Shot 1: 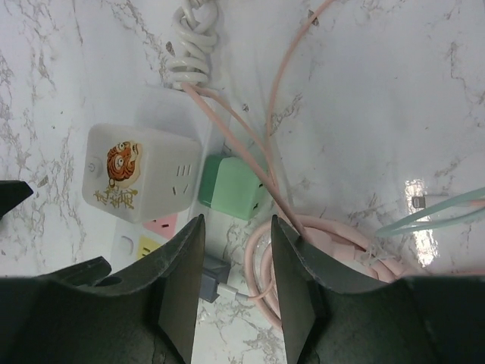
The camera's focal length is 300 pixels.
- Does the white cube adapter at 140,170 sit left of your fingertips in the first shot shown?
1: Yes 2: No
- 1
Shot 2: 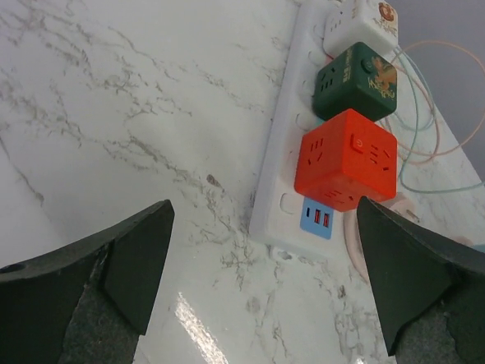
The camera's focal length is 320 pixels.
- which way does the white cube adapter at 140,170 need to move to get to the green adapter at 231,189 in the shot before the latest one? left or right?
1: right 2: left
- 1
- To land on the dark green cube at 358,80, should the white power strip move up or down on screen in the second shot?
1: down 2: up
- 2
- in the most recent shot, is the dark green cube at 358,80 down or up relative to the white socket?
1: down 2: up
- 1
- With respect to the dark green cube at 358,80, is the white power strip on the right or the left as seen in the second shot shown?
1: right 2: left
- 2
